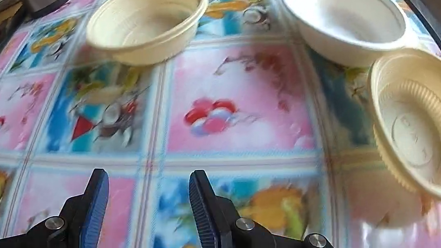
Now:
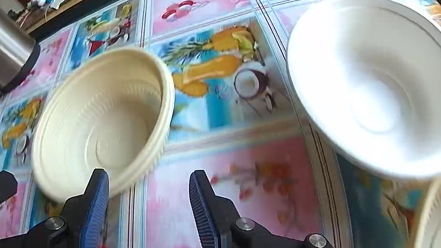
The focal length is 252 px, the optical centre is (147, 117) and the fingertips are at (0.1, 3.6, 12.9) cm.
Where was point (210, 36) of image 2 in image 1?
out of view
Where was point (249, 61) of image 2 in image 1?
[255, 5]
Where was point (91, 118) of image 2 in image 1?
[134, 21]
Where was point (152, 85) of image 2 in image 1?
[187, 6]
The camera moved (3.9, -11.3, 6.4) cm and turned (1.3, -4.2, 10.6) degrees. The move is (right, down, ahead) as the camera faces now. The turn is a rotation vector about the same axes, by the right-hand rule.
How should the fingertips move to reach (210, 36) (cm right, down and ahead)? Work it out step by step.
Match in image 1: out of view, so can't triangulate
Depth by eye ~ 25.0 cm
Right of the camera ~ 6.6 cm
Down from the camera ~ -8.6 cm
Offset = (right, down, depth) - fingertips = (6.6, -8.6, 25.0) - (0.1, 3.6, 12.9) = (6.5, -12.2, 12.1) cm
Between the fingers? no
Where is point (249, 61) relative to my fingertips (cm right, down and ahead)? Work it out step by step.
Match in image 1: (255, 5)
Lens distortion: too large to triangulate
Depth by eye ~ 21.1 cm
Right of the camera ~ 9.2 cm
Down from the camera ~ -5.1 cm
Offset = (right, down, depth) - fingertips = (9.2, -5.1, 21.1) - (0.1, 3.6, 12.9) = (9.1, -8.7, 8.2) cm
Between the fingers? no
